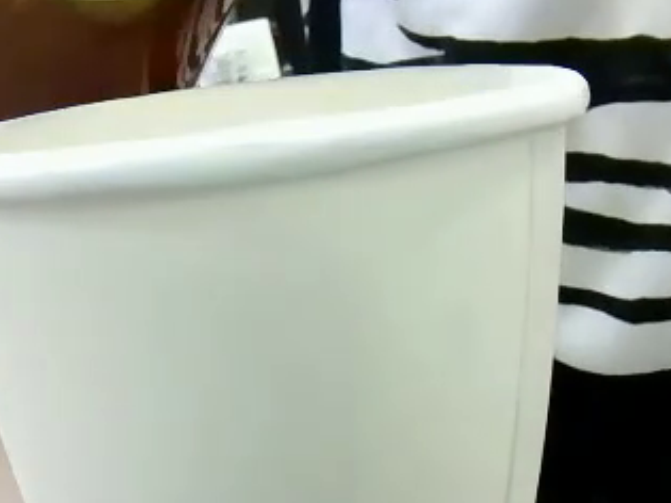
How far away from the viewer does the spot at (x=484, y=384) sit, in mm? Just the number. 74
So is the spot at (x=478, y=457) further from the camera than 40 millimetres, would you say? Yes.
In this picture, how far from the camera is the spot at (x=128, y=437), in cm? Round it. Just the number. 7
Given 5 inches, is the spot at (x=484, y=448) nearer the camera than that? Yes.
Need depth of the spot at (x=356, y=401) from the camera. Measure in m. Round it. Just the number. 0.07
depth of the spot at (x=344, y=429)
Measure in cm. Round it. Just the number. 7
